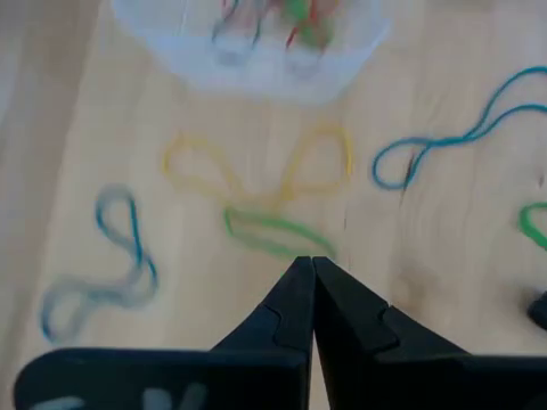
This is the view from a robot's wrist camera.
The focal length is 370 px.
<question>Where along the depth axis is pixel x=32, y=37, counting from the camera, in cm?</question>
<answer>26.9 centimetres</answer>
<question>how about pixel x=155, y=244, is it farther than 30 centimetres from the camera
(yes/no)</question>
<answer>no</answer>
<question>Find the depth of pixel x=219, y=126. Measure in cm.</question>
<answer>26.0 centimetres</answer>
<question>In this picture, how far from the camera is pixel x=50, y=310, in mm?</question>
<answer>248 millimetres</answer>
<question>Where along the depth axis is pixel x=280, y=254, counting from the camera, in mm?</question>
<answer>250 millimetres</answer>
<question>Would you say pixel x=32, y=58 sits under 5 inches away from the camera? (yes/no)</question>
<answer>no</answer>
